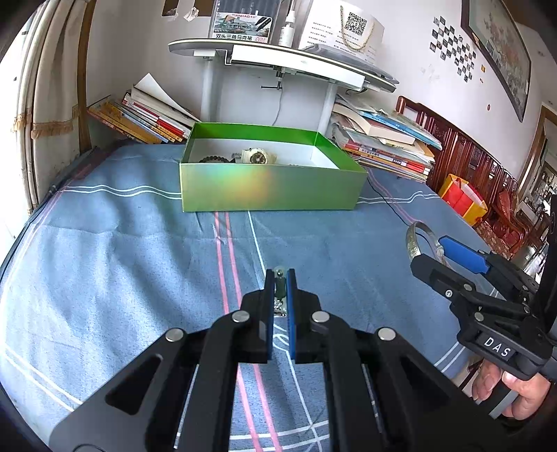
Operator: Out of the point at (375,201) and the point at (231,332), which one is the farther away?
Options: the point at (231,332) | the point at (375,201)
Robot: the point at (375,201)
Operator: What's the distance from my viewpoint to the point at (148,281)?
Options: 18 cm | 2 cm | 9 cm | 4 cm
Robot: 18 cm
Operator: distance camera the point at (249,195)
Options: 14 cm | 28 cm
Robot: 28 cm
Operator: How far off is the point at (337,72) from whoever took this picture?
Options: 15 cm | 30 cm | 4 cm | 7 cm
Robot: 30 cm
